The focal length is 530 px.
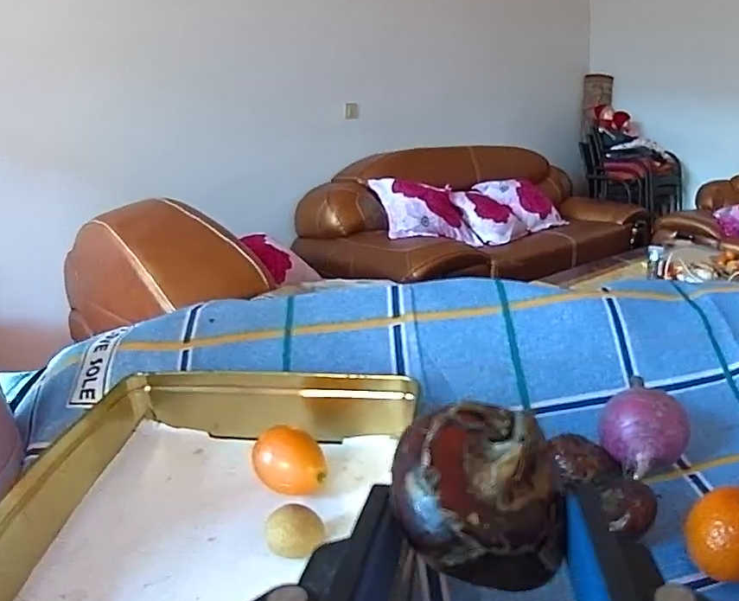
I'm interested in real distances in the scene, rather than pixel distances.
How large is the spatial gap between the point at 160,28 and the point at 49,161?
2.503 ft

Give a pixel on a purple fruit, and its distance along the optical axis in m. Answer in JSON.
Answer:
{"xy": [641, 425], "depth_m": 0.241}

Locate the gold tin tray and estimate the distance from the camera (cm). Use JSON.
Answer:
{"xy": [65, 450], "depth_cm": 25.3}

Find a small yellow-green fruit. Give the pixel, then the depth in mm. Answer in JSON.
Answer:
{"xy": [293, 531], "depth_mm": 216}

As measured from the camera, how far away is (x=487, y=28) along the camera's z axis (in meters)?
3.290

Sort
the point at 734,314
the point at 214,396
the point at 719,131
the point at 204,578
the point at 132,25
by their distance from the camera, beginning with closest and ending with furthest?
1. the point at 204,578
2. the point at 214,396
3. the point at 734,314
4. the point at 132,25
5. the point at 719,131

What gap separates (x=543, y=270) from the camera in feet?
8.184

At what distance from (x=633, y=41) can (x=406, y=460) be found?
4763 mm

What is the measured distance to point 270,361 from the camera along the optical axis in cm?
35.8

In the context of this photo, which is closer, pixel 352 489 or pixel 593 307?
pixel 352 489

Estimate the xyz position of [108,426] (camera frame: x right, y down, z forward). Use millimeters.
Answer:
(-166, 71, 295)

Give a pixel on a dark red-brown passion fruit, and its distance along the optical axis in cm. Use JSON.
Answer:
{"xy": [474, 498], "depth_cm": 9.5}

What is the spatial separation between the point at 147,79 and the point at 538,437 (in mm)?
2535

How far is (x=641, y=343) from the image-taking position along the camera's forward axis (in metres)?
0.333

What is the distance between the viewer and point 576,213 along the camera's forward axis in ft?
10.582

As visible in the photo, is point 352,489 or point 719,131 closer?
point 352,489

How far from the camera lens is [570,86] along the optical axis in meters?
3.951

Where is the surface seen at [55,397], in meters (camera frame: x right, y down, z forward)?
(-0.251, 0.065, 0.358)

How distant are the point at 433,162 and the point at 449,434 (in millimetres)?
2995

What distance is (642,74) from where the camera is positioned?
3.717m

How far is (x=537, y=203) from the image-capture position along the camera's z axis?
294.9 centimetres
